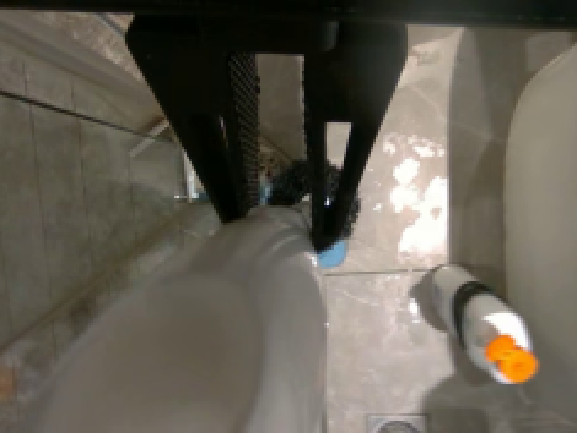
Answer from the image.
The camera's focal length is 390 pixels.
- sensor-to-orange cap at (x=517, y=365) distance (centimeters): 33
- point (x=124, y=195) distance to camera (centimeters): 66
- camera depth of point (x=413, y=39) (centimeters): 57
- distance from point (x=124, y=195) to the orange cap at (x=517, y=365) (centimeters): 60
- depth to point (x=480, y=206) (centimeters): 57
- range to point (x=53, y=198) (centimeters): 70
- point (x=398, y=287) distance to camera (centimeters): 60
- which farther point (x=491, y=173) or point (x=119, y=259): point (x=119, y=259)
